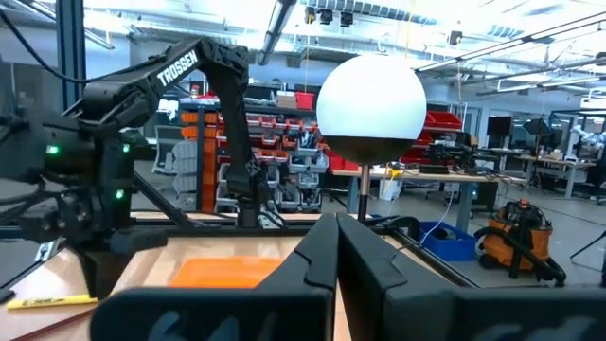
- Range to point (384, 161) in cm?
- 55.9 cm
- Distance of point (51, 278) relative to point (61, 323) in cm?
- 15.2 cm
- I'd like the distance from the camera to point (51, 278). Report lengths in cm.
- 50.3 cm
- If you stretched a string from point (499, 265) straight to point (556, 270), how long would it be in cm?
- 40.9 cm
